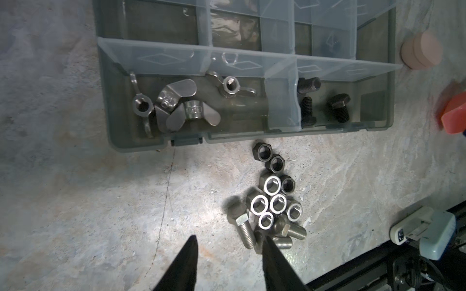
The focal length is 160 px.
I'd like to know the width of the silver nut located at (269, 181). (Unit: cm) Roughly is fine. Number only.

3

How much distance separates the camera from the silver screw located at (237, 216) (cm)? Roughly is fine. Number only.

17

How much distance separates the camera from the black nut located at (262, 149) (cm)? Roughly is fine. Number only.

20

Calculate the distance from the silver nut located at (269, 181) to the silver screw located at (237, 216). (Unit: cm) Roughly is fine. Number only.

6

